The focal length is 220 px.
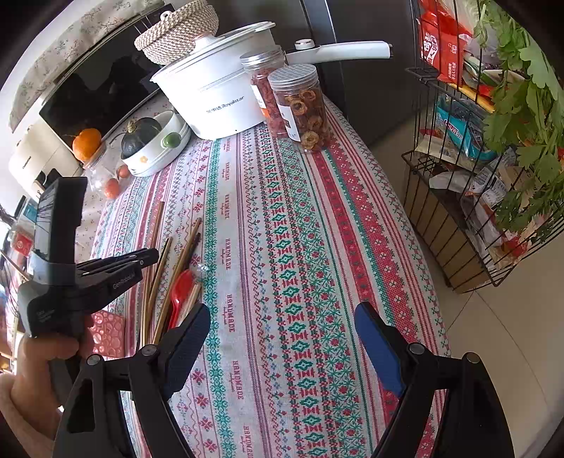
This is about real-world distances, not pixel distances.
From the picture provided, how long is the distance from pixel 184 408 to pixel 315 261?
222mm

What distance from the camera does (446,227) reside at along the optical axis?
1.039 ft

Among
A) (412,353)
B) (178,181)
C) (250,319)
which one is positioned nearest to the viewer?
(412,353)

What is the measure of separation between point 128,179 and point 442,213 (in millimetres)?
696

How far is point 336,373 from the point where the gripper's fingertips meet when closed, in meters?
0.088

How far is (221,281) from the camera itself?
0.234 metres

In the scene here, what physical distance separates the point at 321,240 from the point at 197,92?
28.4cm

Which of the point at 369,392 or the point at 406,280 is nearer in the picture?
the point at 369,392

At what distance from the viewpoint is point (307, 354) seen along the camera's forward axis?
6.90 inches

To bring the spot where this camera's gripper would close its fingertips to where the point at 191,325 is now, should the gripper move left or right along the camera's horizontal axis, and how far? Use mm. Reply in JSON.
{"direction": "left", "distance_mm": 44}

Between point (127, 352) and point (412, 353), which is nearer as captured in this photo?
point (412, 353)

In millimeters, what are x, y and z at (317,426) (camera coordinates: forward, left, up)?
(137, -28, -152)

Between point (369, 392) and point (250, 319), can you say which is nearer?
point (369, 392)

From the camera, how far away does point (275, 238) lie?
0.238 meters

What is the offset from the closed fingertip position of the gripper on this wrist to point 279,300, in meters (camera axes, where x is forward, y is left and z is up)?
(0.077, 0.005, -0.014)

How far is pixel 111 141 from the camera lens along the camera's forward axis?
0.351 meters

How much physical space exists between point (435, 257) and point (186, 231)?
0.506 metres

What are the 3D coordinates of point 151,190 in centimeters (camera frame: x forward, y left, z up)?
(36.0, 26.1, 11.3)

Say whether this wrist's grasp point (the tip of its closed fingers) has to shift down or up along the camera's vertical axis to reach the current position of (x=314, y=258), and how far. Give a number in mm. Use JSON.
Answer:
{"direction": "up", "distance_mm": 26}

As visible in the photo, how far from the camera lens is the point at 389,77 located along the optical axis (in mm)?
438

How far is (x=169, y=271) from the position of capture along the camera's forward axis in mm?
264

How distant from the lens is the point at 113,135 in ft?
1.360

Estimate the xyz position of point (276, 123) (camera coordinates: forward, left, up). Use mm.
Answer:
(286, 10, 186)

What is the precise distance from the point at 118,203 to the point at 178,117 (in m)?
0.240

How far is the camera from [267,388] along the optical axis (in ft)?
0.557

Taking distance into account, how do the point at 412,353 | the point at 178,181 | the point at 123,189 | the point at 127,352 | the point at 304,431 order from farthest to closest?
the point at 123,189, the point at 178,181, the point at 127,352, the point at 304,431, the point at 412,353

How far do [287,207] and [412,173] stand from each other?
0.284m
